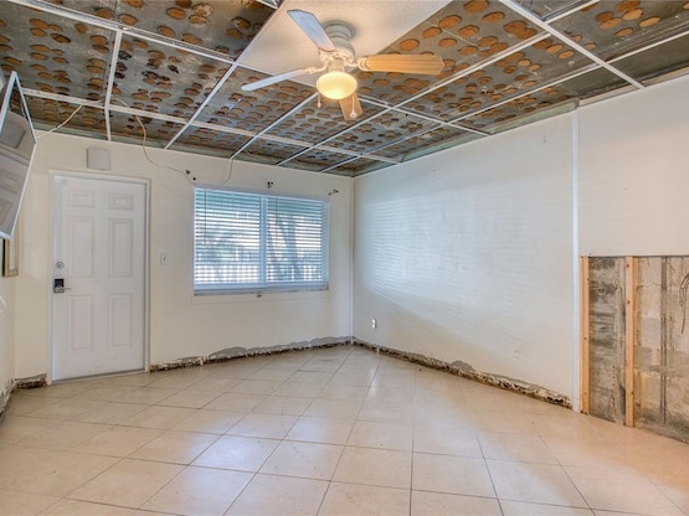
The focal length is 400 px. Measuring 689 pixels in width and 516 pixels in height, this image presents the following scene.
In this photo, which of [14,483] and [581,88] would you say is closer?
[14,483]

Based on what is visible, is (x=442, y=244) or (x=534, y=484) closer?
(x=534, y=484)

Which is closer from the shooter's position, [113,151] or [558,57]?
[558,57]

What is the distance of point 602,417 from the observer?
10.1ft

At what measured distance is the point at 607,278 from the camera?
10.1ft

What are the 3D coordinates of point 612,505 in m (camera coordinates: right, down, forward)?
(1.35, 1.25, 2.01)

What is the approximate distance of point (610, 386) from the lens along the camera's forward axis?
306 cm

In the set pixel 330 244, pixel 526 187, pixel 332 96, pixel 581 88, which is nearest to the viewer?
pixel 332 96

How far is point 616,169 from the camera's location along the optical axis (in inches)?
118

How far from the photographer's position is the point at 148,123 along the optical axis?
3744 mm

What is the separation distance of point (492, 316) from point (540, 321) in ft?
1.60

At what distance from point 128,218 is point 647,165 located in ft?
15.4

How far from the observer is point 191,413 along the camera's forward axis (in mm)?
3183

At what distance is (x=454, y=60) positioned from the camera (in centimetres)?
257

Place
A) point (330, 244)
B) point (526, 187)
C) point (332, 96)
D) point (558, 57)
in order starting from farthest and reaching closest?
1. point (330, 244)
2. point (526, 187)
3. point (558, 57)
4. point (332, 96)

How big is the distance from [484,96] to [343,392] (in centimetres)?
281

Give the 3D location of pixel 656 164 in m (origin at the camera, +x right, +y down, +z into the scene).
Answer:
(2.17, -0.65, 2.79)

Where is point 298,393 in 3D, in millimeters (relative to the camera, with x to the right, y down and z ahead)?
(-425, 1250, 3668)

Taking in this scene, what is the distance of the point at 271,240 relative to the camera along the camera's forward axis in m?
5.21

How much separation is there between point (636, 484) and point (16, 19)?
422cm

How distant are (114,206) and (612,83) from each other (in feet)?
15.2

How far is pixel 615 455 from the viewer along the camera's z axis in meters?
2.52

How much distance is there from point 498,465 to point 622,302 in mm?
1594
